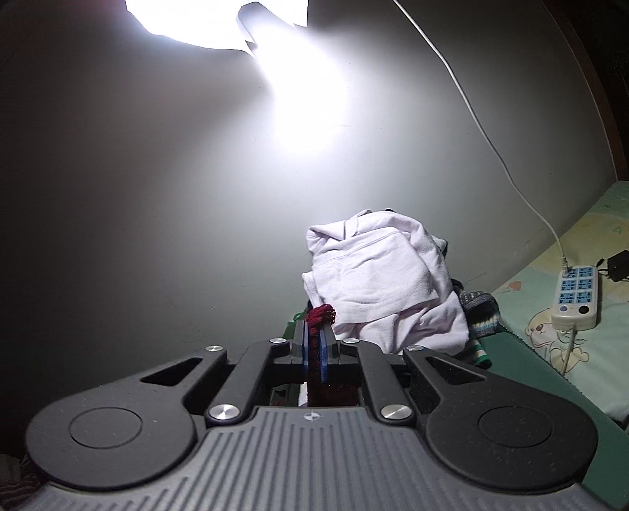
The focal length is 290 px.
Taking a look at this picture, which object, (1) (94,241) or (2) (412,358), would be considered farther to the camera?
(1) (94,241)

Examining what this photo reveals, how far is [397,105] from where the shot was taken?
0.520 meters

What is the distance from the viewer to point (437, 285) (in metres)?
0.366

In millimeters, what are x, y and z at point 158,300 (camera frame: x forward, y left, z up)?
(575, 337, -93)

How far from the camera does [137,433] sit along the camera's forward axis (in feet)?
0.148

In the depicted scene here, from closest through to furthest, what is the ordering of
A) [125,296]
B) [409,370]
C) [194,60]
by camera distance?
[409,370]
[194,60]
[125,296]

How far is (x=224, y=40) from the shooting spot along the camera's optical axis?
350 millimetres

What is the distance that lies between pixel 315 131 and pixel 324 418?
544 millimetres

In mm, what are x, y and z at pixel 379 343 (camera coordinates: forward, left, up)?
(302, -73, -91)

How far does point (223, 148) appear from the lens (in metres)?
0.522

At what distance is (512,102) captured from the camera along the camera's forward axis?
523 millimetres

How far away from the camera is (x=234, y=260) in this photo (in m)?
0.569

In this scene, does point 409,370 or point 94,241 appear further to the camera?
point 94,241

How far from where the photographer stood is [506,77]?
0.507 metres

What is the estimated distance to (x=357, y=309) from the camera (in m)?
0.338

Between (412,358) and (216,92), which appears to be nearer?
(412,358)

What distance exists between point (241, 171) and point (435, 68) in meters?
0.479

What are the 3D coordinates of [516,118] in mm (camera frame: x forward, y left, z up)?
(532, -504, 347)

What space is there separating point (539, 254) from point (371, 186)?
50.6 centimetres

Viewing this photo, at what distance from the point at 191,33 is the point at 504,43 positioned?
745mm

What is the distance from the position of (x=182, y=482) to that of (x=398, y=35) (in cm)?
72.0

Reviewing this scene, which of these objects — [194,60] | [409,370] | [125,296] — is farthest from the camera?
[125,296]

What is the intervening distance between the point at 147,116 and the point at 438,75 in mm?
629
